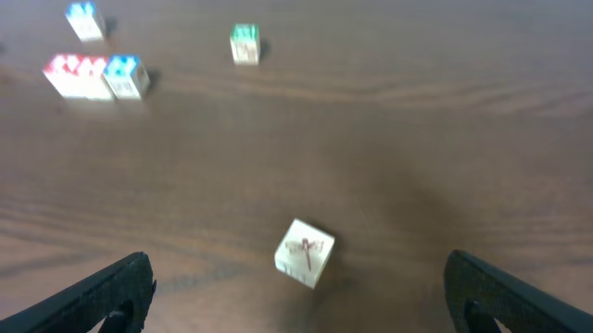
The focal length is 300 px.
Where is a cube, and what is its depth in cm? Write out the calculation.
Pixel: (303, 251)
Endpoints: (280, 241), (325, 264)
Size in the image = √((325 − 280)² + (264 − 241)²) = 51 px
Actual size ≈ 3.2 cm
Depth = focal length × actual size ÷ size in the image = 300 × 3.2 ÷ 51 = 18.8 cm
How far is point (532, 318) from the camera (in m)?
0.06
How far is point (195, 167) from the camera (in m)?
0.27
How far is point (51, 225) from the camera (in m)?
0.24
